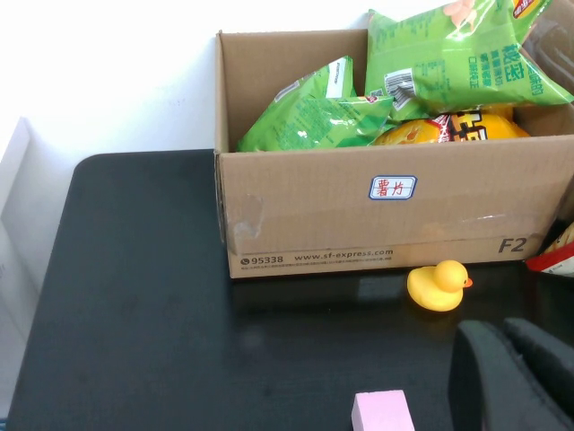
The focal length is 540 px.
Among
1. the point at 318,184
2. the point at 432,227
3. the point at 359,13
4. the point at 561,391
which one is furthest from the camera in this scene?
the point at 359,13

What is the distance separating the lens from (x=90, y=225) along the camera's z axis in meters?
0.573

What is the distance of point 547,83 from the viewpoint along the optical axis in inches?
17.77

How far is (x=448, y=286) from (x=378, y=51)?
228 mm

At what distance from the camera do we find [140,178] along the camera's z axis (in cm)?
63.1

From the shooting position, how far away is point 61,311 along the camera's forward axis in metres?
0.492

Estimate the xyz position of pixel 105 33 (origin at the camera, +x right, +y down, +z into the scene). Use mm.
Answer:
(-185, -196, 566)

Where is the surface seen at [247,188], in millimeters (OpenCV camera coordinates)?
(-28, -28, 433)

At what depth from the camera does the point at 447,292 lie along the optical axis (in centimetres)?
49.0

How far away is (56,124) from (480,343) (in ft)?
2.048

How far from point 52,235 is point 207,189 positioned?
0.879ft

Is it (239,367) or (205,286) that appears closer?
(239,367)

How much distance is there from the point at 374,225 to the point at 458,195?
0.246 ft

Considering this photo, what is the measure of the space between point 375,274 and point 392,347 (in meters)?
0.082

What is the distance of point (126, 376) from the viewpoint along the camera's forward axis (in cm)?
44.4

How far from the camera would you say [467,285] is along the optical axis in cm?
50.7

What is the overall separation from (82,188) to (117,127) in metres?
0.083

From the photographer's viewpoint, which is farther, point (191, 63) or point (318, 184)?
point (191, 63)

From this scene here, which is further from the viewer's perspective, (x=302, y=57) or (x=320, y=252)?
(x=302, y=57)

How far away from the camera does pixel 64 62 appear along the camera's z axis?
582 millimetres

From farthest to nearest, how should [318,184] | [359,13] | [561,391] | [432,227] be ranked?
[359,13], [432,227], [318,184], [561,391]

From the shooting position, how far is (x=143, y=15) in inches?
21.94

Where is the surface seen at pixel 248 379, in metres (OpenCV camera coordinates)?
(-0.028, 0.128, 0.443)
